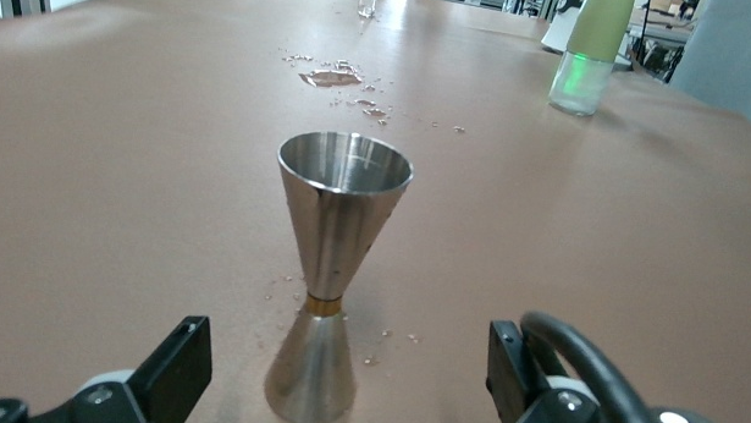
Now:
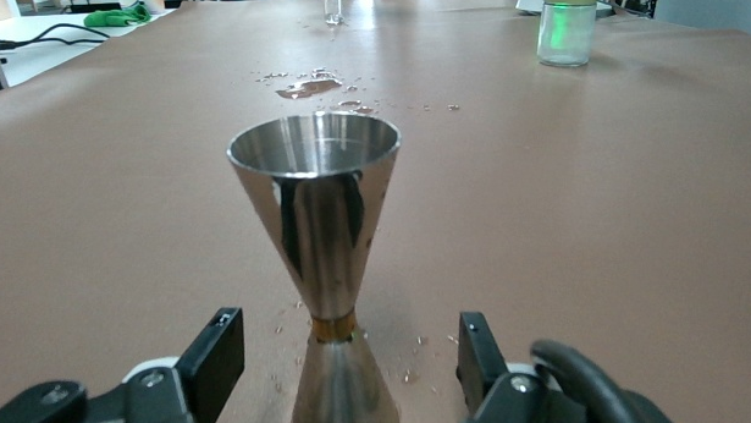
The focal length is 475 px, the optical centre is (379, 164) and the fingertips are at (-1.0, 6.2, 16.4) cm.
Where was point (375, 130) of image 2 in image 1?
[396, 161]
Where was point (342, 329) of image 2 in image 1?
[331, 309]
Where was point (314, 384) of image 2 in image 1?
[296, 347]
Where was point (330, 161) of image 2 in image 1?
[353, 175]
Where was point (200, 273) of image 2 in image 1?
[207, 232]
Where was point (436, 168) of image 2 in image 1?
[431, 184]
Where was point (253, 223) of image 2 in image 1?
[261, 198]
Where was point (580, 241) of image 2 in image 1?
[543, 281]
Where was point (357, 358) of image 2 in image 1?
[334, 335]
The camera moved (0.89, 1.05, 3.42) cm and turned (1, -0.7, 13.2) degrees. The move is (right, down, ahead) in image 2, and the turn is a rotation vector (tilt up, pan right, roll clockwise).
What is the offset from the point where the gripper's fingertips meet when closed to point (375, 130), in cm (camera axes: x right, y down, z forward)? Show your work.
Same point in image 1: (396, 161)
Lens distortion: small
With the camera's turn undone = (396, 161) rotated by (-1, 0.7, -13.2) degrees = (402, 165)
Parallax in y = 165 − 130 = 35 px
Pixels from centre = 165 − 164 = 1 px
Depth = (focal length × move down − pixels from centre × move ahead) ÷ parallax = (475 × 1.05 − 1 × 3.42) ÷ 35 = (498.75 − 3.42) ÷ 35 = 495.33 ÷ 35 = 14.2 cm
Right of the camera = (x − centre x) × depth ÷ focal length = (375 − 379) × 14.2 ÷ 475 = -0.1 cm
Down from the camera = (y − centre y) × depth ÷ focal length = (130 − 164) × 14.2 ÷ 475 = -1.0 cm
Offset = (right, down, depth) − fingertips = (-0.1, -1.0, 14.2) − (-1.0, 6.2, 16.4) = (0.9, -7.2, -2.2) cm
Is that point where the fingertips would close? no
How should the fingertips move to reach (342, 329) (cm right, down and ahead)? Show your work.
Same point in image 1: (331, 309)
Lens distortion: small
With the camera's turn undone = (331, 309) rotated by (-1, 0.7, -13.2) degrees = (372, 324)
Parallax in x = 372 − 342 = 30 px
Pixels from centre = 372 − 379 = -7 px
Depth = (focal length × move right − pixels from centre × move ahead) ÷ parallax = (475 × 0.89 − (-7) × 3.42) ÷ 30 = (422.75 − (-23.94)) ÷ 30 = 446.69 ÷ 30 = 14.9 cm
Right of the camera = (x − centre x) × depth ÷ focal length = (342 − 379) × 14.9 ÷ 475 = -1.2 cm
Down from the camera = (y − centre y) × depth ÷ focal length = (329 − 164) × 14.9 ÷ 475 = 5.2 cm
Offset = (right, down, depth) − fingertips = (-1.2, 5.2, 14.9) − (-1.0, 6.2, 16.4) = (-0.2, -1.0, -1.5) cm
Is that point where the fingertips would close? maybe
